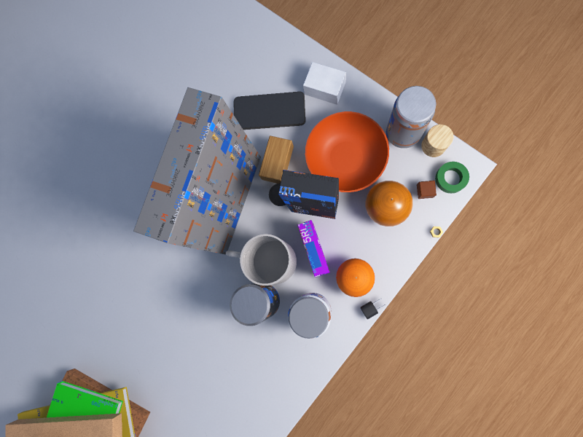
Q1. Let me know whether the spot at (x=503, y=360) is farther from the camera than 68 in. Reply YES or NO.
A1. NO

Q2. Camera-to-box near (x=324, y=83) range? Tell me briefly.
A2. 31.1 in, roughly.

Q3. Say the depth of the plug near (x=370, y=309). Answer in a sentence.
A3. The depth is 29.4 in.

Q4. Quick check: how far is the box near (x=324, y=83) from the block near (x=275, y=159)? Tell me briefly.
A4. Somewhere around 6.7 in.

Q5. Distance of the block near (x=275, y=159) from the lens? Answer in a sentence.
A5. I'd estimate 30.8 in.

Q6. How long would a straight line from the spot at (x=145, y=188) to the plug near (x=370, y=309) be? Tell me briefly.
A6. Approximately 19.6 in.

